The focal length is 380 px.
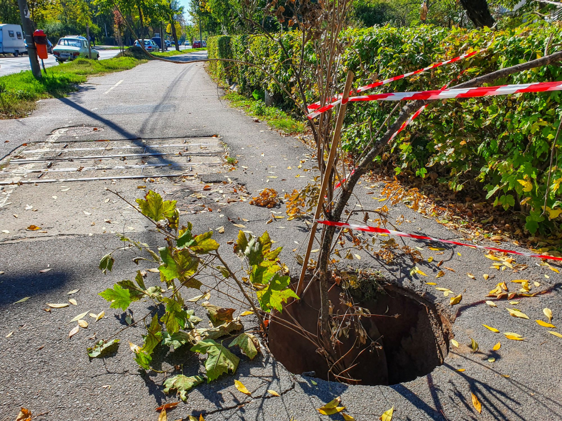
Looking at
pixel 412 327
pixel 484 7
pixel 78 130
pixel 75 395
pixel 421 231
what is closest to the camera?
pixel 75 395

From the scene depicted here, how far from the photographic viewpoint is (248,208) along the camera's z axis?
482 cm

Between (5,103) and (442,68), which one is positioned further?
(5,103)

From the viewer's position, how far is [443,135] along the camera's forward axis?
4.72 metres

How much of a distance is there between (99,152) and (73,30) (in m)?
69.6

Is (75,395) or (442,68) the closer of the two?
(75,395)

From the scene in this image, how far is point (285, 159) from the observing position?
6.77m

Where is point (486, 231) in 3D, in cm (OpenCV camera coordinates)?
(230, 23, 420)

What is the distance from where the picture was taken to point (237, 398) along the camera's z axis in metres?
2.18

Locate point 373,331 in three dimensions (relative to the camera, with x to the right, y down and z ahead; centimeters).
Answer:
(77, 101, 313)

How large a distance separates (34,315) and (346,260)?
262 centimetres

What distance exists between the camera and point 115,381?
2299 millimetres

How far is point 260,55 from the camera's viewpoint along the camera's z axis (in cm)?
1065

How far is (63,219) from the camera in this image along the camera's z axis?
175 inches

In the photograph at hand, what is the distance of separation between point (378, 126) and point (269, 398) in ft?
15.2

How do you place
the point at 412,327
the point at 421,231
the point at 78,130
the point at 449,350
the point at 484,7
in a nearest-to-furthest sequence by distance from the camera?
the point at 449,350 → the point at 412,327 → the point at 421,231 → the point at 78,130 → the point at 484,7

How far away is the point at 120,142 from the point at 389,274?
20.8 feet

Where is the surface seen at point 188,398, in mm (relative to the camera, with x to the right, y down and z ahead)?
(-532, 1089, 2172)

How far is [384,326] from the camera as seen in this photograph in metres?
3.19

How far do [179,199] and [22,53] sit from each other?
4551 centimetres

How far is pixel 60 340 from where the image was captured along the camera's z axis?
2.63 metres

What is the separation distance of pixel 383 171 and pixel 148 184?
3.61 meters

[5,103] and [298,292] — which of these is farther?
[5,103]
